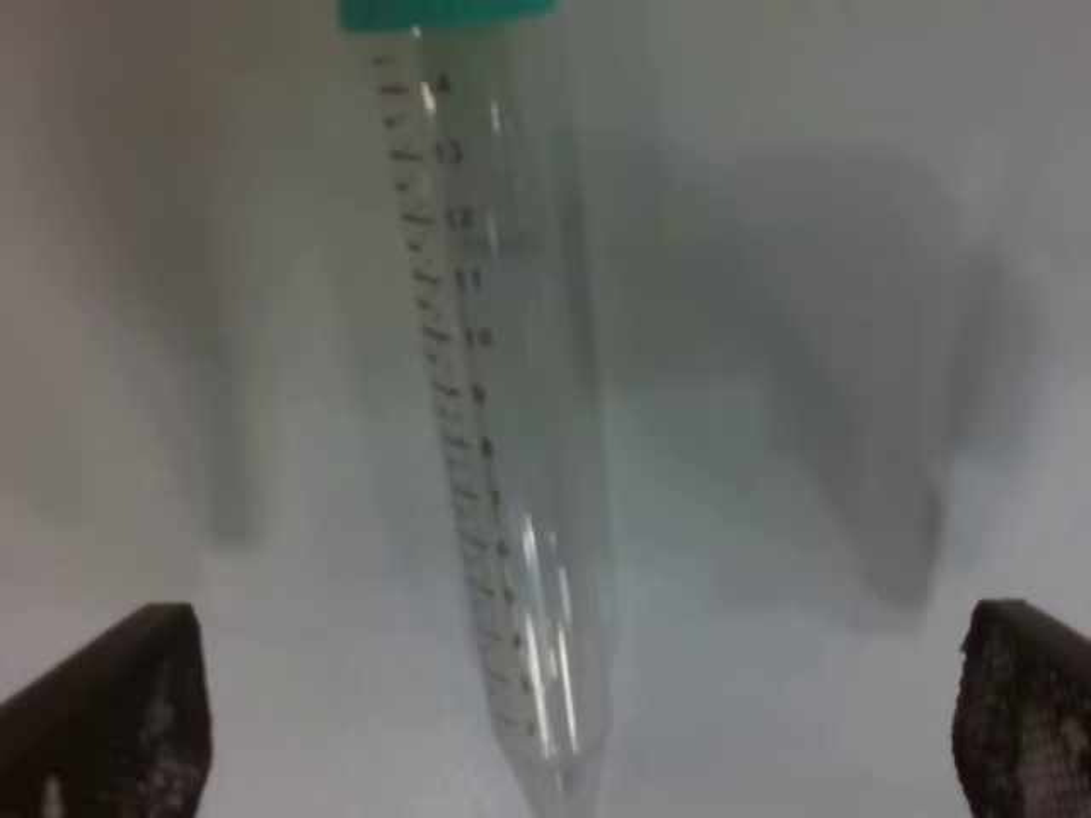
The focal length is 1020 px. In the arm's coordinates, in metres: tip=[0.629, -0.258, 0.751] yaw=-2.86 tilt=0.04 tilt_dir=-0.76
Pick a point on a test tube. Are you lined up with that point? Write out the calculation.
Test tube: at (505, 339)
Going straight down, the gripper lands at: (577, 580)
Error right in the picture: about -0.010 m
Error up in the picture: about 0.034 m
Picture right, in the arm's axes = (cos(yaw), sin(yaw)) = (cos(-2.86), sin(-2.86)) = (-0.961, -0.278)
Picture up, in the arm's axes = (-sin(yaw), cos(yaw)) = (0.278, -0.961)
Move = error right * picture right + error up * picture up = -0.010 * (-0.961, -0.278) + 0.034 * (0.278, -0.961) = (0.019, -0.030) m
Goal = tip + move = (0.629, -0.258) + (0.019, -0.030) = (0.648, -0.288) m
Distance to move = sqrt(0.019^2 + (-0.030)^2) = 0.036 m
Lined up (within 0.02 m)? 0.036 >= 0.02, so no
